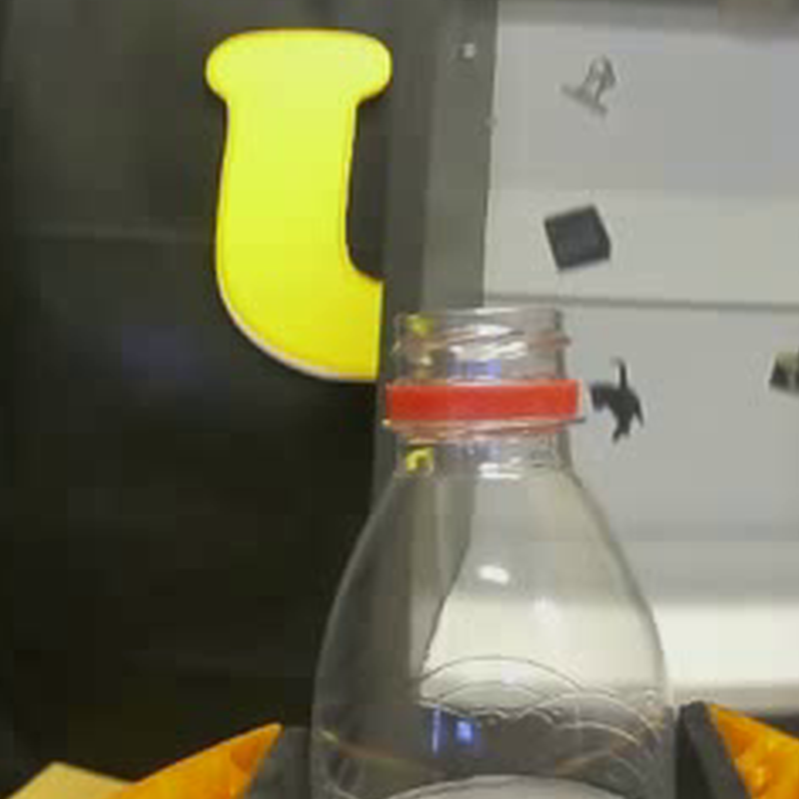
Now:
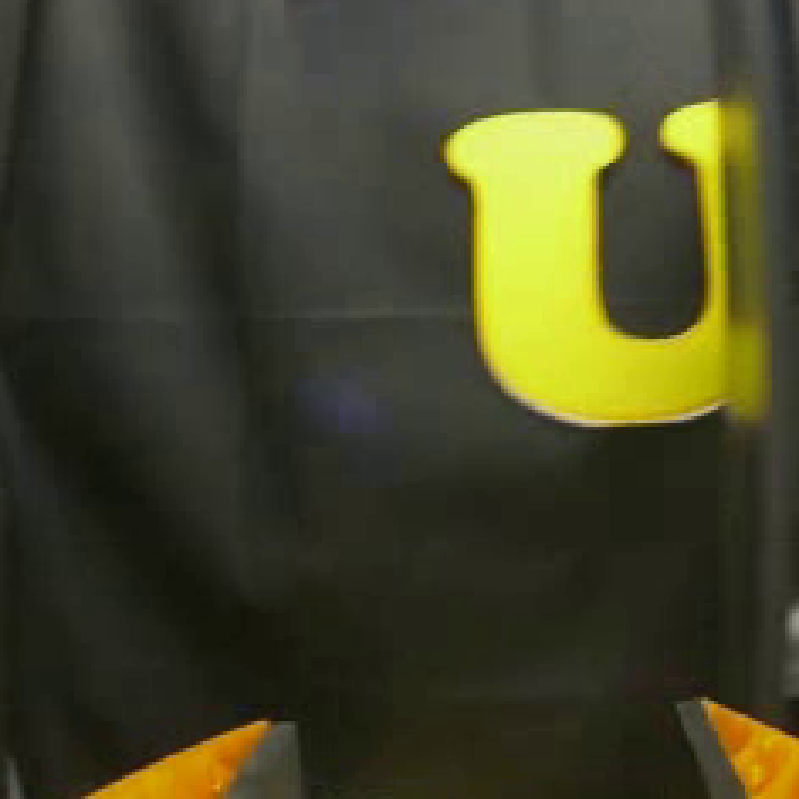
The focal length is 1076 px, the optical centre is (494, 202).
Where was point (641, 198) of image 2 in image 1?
[395, 129]
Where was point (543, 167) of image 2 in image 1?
[303, 90]
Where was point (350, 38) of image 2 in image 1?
out of view
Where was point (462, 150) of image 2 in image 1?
[222, 67]
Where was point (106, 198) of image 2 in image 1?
out of view
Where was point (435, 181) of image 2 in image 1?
[191, 97]
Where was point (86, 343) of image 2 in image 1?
out of view
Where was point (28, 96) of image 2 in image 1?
out of view
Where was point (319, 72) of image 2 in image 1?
out of view
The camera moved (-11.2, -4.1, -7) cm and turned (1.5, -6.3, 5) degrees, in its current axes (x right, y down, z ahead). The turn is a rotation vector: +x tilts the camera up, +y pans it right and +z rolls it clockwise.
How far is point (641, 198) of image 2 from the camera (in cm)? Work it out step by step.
In image 1: (395, 129)
Lens distortion: too large to triangulate
Estimated depth ≈ 94.1 cm
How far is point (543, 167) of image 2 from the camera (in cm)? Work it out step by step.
In image 1: (303, 90)
Lens distortion: too large to triangulate
Estimated depth ≈ 95.5 cm
